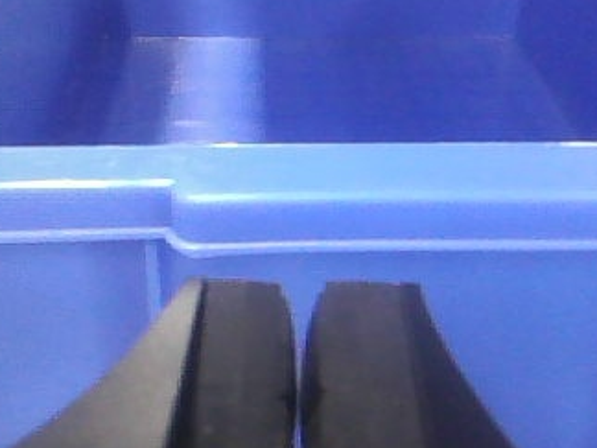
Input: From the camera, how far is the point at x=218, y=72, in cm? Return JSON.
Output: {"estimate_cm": 60.6}
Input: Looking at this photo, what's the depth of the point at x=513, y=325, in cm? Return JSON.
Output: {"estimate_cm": 23.6}
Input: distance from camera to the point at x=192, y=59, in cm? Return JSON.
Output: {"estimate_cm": 62.1}
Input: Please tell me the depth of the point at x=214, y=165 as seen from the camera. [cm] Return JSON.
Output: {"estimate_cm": 20.6}
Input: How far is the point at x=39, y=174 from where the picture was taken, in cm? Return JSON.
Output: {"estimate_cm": 20.1}
